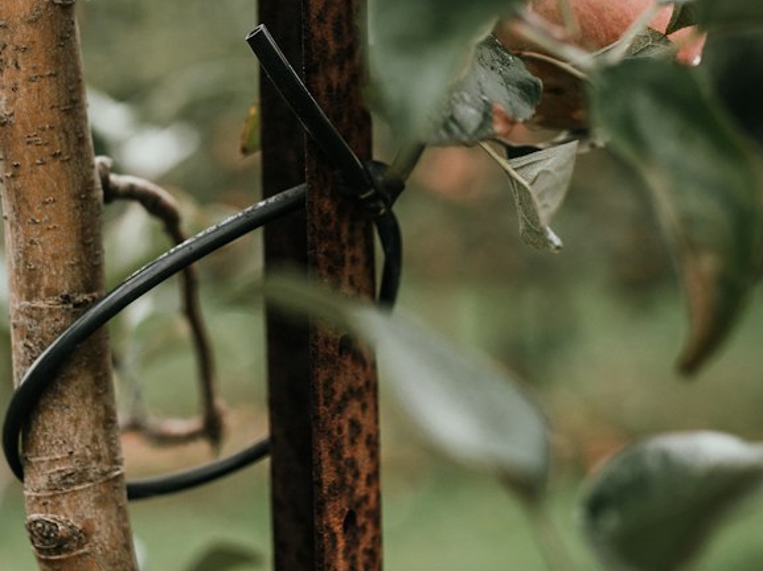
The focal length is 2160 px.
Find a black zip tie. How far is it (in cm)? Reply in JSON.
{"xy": [204, 247], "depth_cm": 56.3}
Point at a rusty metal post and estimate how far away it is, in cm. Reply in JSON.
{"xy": [328, 475], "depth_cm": 58.2}
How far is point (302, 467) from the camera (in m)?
0.59
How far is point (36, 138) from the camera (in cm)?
57.2
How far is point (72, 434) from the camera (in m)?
0.57
